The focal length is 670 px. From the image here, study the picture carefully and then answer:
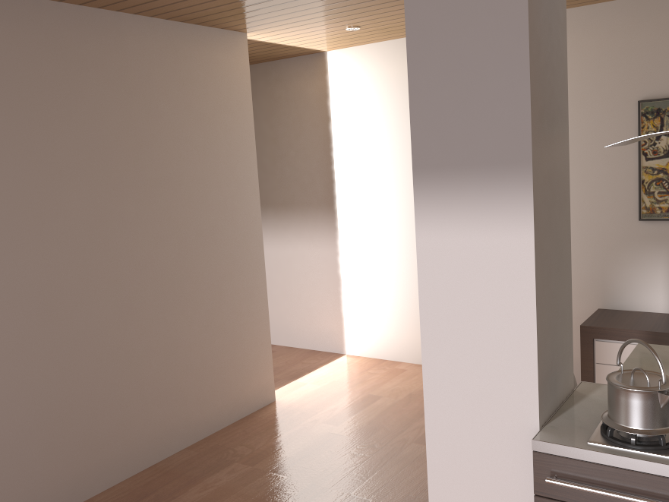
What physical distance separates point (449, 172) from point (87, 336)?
2431 mm

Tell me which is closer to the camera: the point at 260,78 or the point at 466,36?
the point at 466,36

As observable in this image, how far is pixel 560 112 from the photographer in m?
2.24

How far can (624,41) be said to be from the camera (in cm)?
449

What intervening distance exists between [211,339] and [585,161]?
9.42 feet

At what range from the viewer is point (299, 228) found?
6.25m

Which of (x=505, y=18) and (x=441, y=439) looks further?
(x=441, y=439)

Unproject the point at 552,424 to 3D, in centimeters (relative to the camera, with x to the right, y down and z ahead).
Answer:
(70, 55, 217)

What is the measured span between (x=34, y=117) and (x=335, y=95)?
293 centimetres

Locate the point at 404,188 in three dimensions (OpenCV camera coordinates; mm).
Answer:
(578, -516, 5579)

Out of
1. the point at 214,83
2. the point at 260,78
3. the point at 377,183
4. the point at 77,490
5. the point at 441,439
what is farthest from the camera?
the point at 260,78

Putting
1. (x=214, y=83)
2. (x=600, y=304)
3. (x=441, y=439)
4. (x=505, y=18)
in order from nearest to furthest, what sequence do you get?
(x=505, y=18)
(x=441, y=439)
(x=214, y=83)
(x=600, y=304)

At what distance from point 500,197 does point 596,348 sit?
2693mm

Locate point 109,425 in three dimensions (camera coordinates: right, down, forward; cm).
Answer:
(-129, 100, 385)

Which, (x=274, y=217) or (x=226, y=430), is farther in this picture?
(x=274, y=217)

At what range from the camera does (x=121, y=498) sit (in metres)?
3.73

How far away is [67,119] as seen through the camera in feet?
11.7

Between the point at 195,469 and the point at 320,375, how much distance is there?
5.80 ft

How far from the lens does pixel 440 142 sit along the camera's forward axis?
7.12ft

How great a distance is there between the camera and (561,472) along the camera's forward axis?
2.03 m

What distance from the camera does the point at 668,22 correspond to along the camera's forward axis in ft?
14.2

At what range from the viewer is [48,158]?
3481 millimetres

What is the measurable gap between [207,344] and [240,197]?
1.04m
